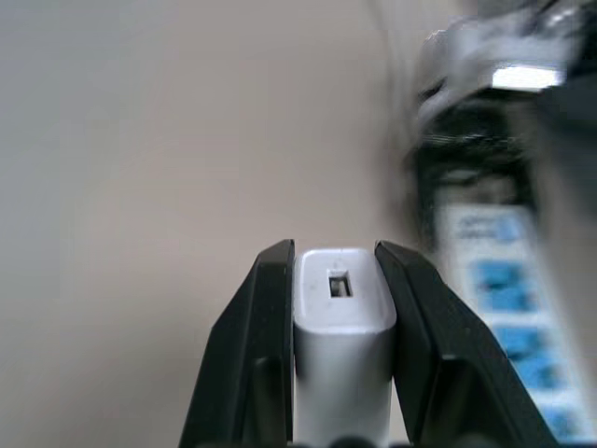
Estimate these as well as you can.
Operator: Let me know the depth of point (379, 407).
Robot: From the lens, point (379, 407) is about 8.1 centimeters away.
Operator: Between point (471, 247) and point (355, 357), which is at greater depth?
Robot: Of point (471, 247) and point (355, 357), the more distant from the viewpoint is point (471, 247).
Operator: How far is point (380, 287) from where the picture was taken?
Robot: Seen from the camera, point (380, 287) lies at a depth of 8.1 centimeters.
